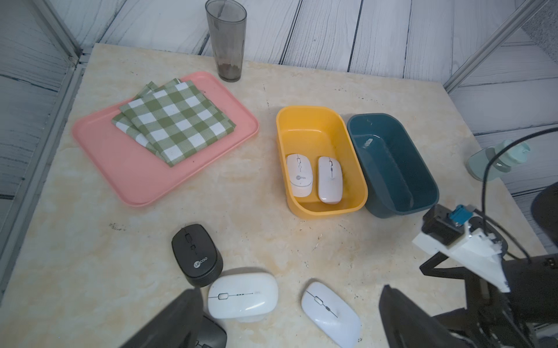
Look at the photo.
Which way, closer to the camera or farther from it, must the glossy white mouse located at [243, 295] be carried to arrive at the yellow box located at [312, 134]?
Farther

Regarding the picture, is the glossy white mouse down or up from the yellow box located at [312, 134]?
Down

